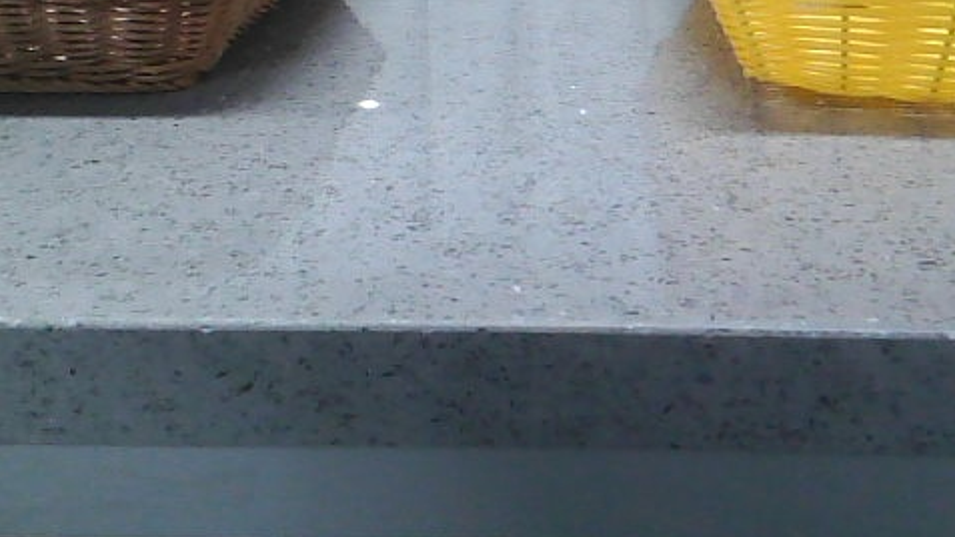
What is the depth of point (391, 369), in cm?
25.6
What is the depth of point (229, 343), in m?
0.255
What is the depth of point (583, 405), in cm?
26.0
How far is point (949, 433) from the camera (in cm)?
26.0
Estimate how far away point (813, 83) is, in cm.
37.2
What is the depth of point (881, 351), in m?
0.252
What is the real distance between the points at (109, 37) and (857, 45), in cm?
28.3
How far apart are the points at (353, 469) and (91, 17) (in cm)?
20.4
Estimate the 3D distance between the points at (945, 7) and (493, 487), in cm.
22.1
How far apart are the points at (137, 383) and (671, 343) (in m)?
0.141
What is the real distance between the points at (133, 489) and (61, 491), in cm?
2.2
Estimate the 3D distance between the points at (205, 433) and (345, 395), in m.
0.041
